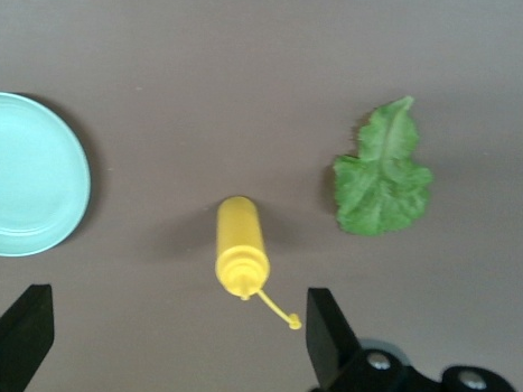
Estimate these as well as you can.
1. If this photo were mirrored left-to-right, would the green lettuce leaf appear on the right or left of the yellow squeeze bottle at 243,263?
left
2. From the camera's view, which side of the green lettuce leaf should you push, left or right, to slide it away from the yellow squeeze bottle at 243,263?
left
